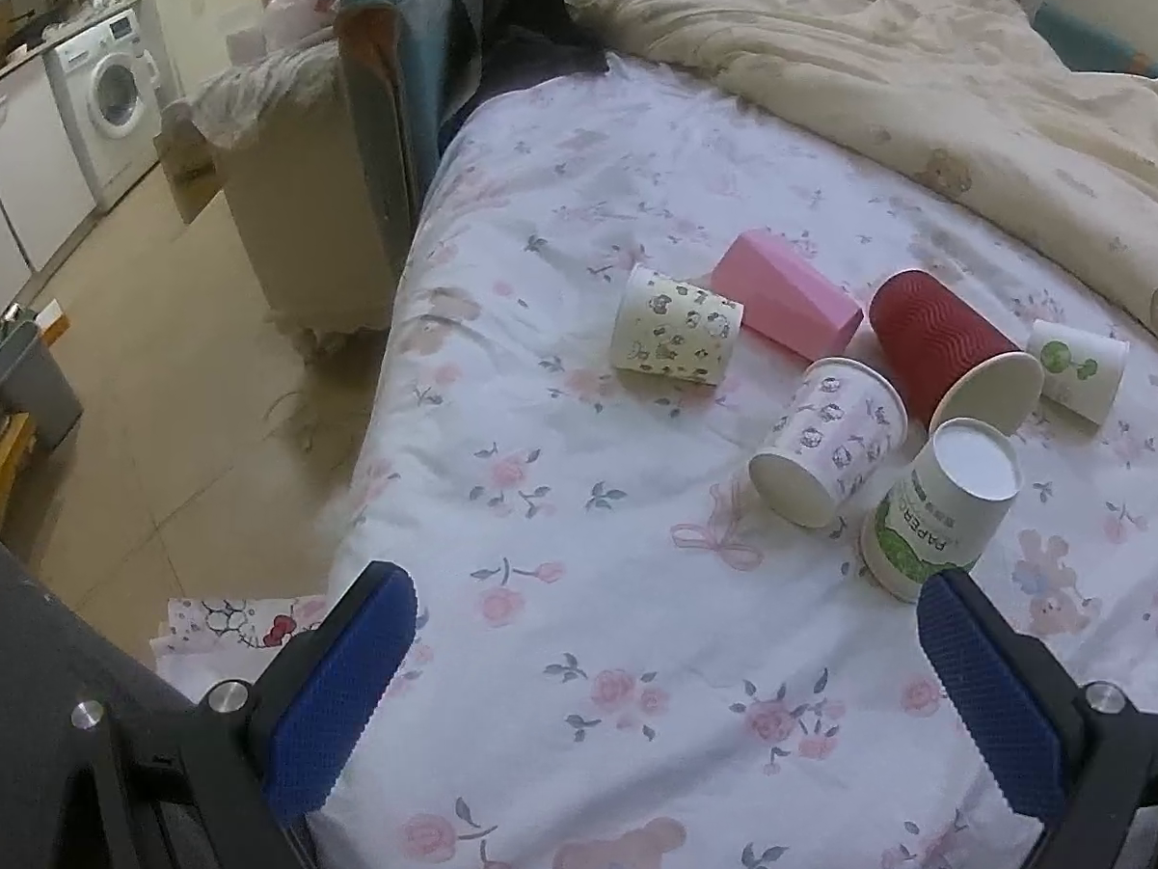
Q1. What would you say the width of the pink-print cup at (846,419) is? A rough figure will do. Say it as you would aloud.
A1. Six centimetres

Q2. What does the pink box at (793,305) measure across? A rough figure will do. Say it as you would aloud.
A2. Six centimetres

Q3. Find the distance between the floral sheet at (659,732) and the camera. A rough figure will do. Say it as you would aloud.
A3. Twenty-two centimetres

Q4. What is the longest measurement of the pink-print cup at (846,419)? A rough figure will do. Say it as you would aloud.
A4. Nine centimetres

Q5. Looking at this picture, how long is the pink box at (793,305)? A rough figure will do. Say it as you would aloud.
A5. Ten centimetres

